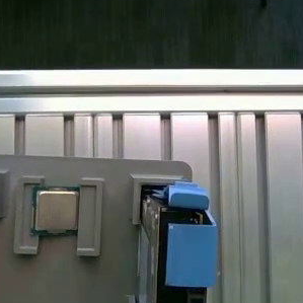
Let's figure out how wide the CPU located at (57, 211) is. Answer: around 1.2 inches
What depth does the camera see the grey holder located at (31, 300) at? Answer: around 12.1 inches
